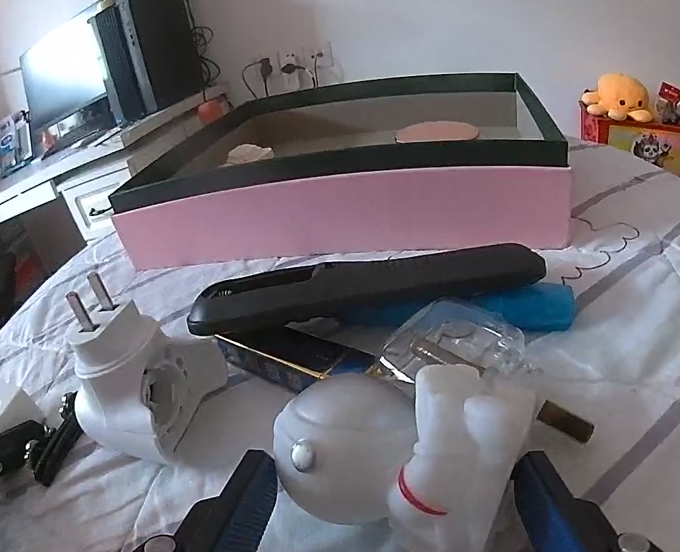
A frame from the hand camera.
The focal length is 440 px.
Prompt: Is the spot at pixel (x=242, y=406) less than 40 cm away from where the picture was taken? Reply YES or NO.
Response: YES

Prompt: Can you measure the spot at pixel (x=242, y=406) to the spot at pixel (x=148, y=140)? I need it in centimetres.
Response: 106.7

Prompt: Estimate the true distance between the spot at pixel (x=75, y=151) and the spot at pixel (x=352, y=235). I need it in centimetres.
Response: 115.2

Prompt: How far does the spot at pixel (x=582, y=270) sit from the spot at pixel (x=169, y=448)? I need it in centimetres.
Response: 19.5

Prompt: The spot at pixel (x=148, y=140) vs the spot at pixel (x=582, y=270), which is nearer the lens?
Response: spot at pixel (x=582, y=270)

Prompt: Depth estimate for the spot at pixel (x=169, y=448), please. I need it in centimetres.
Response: 14.3

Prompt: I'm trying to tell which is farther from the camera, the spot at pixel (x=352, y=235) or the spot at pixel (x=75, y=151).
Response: spot at pixel (x=75, y=151)

